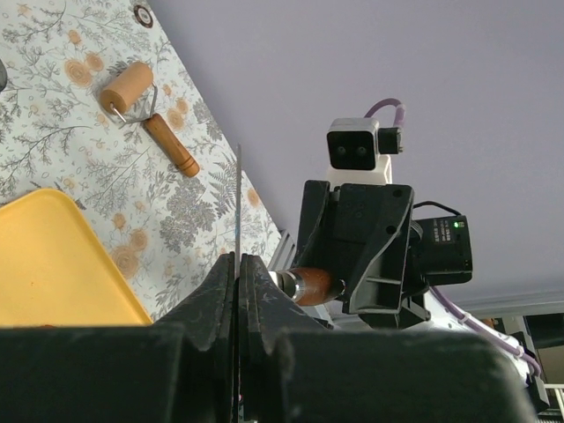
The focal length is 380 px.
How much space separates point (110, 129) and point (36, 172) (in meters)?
0.14

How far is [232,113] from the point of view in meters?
0.76

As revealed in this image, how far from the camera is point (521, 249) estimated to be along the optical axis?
780mm

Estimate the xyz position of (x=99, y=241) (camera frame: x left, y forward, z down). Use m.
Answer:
(0.222, 0.441, 0.036)

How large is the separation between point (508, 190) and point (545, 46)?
0.24 m

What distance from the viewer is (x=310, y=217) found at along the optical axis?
318 mm

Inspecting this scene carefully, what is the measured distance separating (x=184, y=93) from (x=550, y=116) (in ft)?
2.00

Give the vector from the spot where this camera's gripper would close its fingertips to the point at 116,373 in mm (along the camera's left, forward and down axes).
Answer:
(-2, -119, -7)

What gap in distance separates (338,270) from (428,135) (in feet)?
1.54

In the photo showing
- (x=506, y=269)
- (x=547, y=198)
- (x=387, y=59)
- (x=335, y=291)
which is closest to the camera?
(x=335, y=291)

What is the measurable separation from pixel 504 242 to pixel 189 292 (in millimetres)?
617

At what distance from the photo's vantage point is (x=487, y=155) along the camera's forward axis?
691mm

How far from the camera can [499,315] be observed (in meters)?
0.84

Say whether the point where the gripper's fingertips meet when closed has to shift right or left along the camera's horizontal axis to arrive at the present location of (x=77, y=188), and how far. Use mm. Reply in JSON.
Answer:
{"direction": "left", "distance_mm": 239}

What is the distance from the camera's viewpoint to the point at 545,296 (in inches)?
32.11

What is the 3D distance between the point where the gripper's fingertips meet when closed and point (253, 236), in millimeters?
624

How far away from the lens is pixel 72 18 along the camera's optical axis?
50.7 cm

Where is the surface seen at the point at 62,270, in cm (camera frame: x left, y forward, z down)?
(24.8, 40.4, 6.6)

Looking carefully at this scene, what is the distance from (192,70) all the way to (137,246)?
1.285ft

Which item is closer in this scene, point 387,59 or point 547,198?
point 387,59

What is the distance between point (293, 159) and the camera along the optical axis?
78.5cm

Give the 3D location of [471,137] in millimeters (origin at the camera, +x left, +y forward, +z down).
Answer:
(-322, 678, -127)

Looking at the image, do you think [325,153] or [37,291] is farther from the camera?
[325,153]

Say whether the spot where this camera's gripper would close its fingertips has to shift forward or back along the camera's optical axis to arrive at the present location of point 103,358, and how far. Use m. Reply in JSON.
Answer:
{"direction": "back", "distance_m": 0.118}

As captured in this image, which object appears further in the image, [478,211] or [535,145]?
[478,211]

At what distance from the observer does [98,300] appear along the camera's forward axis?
1.421 ft

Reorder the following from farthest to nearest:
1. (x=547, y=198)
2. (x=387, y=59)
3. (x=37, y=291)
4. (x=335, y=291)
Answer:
(x=547, y=198) > (x=387, y=59) > (x=37, y=291) > (x=335, y=291)
